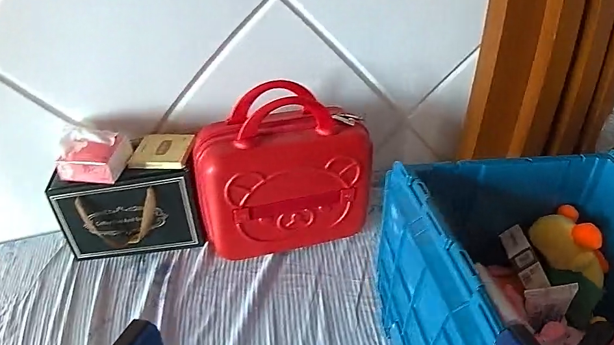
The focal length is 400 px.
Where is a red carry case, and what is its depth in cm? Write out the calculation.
Location: (282, 186)
Edges: (195, 183), (372, 147)
Size in pixels = √((372 - 195)² + (183 - 147)²) = 181 px
Actual size ≈ 29.8 cm
Depth = focal length · actual size / size in pixels = 400 · 29.8 / 181 = 65.9 cm
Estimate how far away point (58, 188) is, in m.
0.595
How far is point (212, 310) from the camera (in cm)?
64.4
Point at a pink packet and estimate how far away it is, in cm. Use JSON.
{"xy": [94, 154], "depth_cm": 57.9}
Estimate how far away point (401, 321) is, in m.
0.451
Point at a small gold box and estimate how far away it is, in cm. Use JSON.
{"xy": [161, 151], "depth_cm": 66.1}
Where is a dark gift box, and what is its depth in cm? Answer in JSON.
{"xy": [127, 216], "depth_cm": 66.0}
